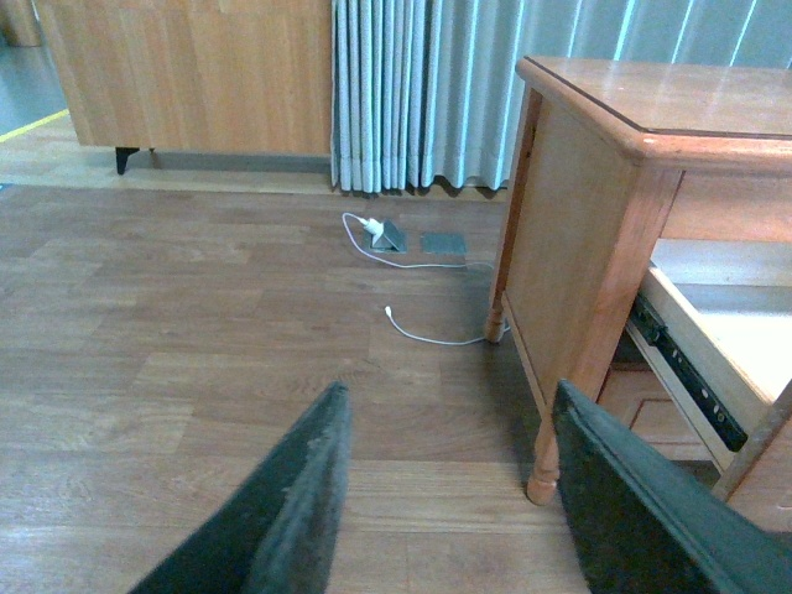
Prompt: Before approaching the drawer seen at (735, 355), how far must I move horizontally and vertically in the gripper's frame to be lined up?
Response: right by 9.4 in, then down by 5.6 in

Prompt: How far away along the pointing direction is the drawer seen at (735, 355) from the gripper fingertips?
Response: 8.4 in

